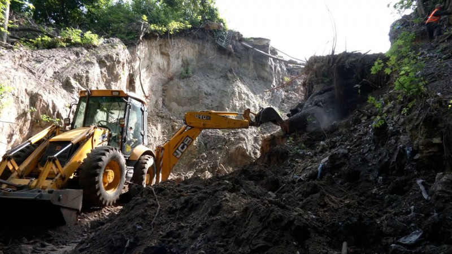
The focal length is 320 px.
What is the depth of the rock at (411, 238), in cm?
304.1
